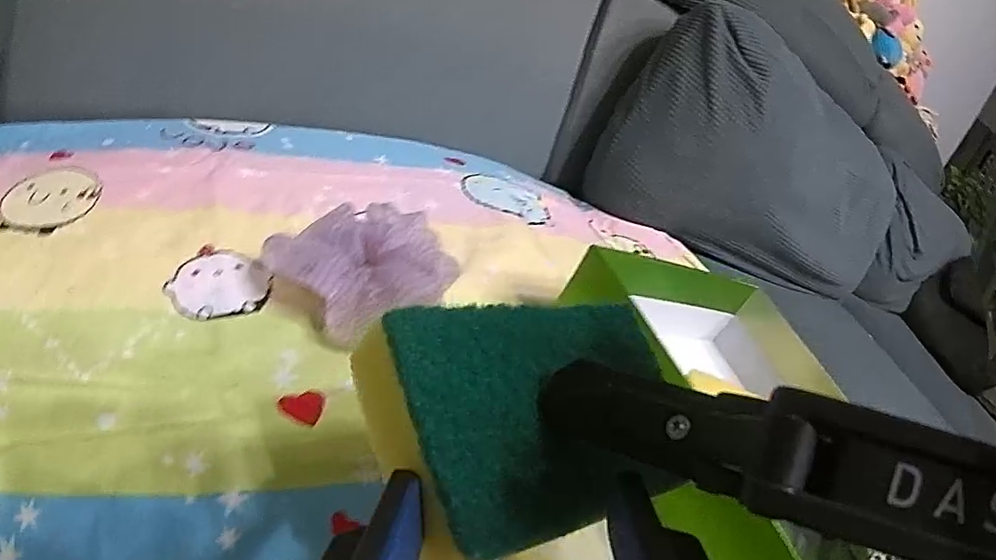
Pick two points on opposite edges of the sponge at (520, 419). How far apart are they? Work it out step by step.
Physical size ≈ 5.9 cm
Edges: (479, 307), (562, 534)
Size in pixels = √((562 - 479)² + (534 - 307)²) = 242 px
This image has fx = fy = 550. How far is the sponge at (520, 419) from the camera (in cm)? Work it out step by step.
Distance from the camera = focal length × physical size / size in pixels = 550 × 5.9 / 242 = 13.4 cm
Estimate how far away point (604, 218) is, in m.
0.648
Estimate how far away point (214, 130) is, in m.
0.451
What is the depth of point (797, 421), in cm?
6.8
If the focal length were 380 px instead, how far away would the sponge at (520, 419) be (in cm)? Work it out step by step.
Distance from the camera = focal length × physical size / size in pixels = 380 × 5.9 / 242 = 9.3 cm
